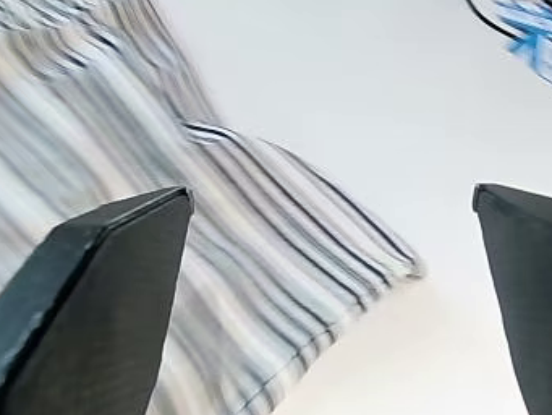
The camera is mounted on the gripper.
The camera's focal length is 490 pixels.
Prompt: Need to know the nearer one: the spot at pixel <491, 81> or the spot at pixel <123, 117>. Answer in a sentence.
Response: Comparing the spot at pixel <491, 81> and the spot at pixel <123, 117>, the smaller distance from the camera belongs to the spot at pixel <123, 117>.

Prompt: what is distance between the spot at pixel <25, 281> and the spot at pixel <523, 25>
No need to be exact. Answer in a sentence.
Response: The vector from the spot at pixel <25, 281> to the spot at pixel <523, 25> has a length of 55 centimetres.

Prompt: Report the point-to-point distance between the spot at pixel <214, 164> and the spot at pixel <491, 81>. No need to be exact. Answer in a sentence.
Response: The Euclidean distance from the spot at pixel <214, 164> to the spot at pixel <491, 81> measures 28 centimetres.

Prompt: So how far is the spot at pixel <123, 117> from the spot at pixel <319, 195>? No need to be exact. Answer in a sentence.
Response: The spot at pixel <123, 117> and the spot at pixel <319, 195> sit about 10 centimetres from each other.

